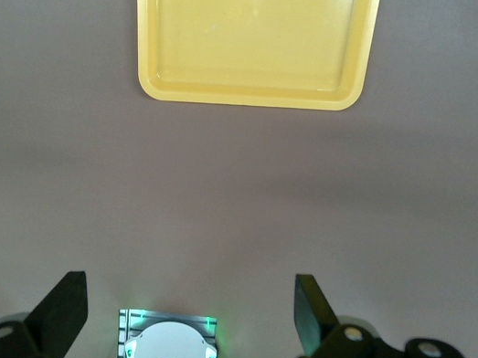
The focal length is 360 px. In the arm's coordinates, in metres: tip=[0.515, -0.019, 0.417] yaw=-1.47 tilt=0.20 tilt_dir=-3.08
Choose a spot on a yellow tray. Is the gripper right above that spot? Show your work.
Yellow tray: pixel (254, 18)
Going straight down, the gripper lands at: (209, 107)
Error right in the image ≈ 0.069 m
Error up in the image ≈ 0.132 m
Image right, in the arm's axes = (cos(yaw), sin(yaw)) = (cos(-1.47), sin(-1.47)) = (0.101, -0.995)
Image up, in the arm's axes = (-sin(yaw), cos(yaw)) = (0.995, 0.101)
Move = error right × image right + error up × image up = 0.069 × (0.101, -0.995) + 0.132 × (0.995, 0.101) = (0.138, -0.055) m
New position = tip + move = (0.515, -0.019) + (0.138, -0.055) = (0.653, -0.074) m
Distance to move = √(0.138² + (-0.055)²) = 0.149 m
Lined up (within 0.02 m)? 0.149 ≥ 0.02, so no
